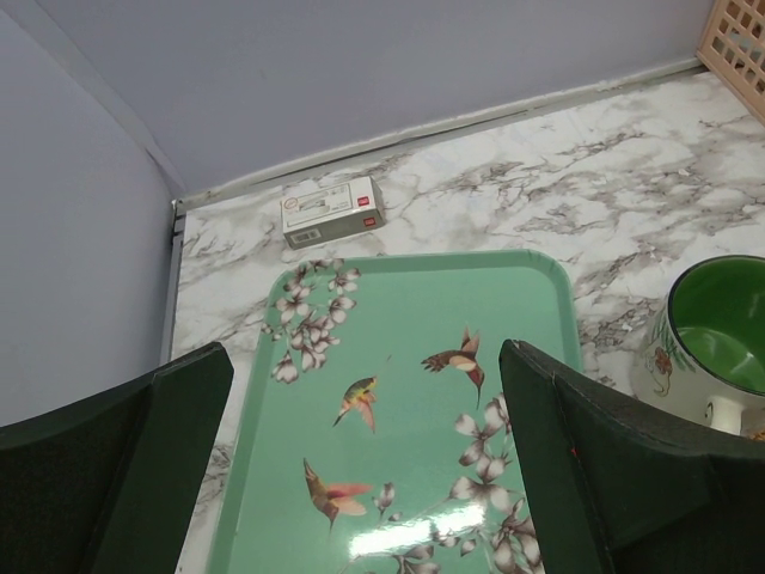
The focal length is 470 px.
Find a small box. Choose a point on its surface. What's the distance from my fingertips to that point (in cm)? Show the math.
Where the fingertips would meet: at (364, 351), depth ~ 14.9 cm
Small box: at (343, 209), depth ~ 52.4 cm
Ahead = object depth - fingertip depth = 52.4 - 14.9 = 37.5 cm
Right of the fingertips ~ -4.1 cm
Down from the fingertips ~ -11.2 cm
Straight-line distance = sqrt(ahead**2 + right**2 + down**2) = sqrt(37.5**2 + (-4.1)**2 + (-11.2)**2) = 39.4 cm
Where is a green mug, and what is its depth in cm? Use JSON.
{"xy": [708, 323], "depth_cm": 37.9}
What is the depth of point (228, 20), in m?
0.48
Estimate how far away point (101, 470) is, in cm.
8.1
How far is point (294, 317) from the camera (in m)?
0.50
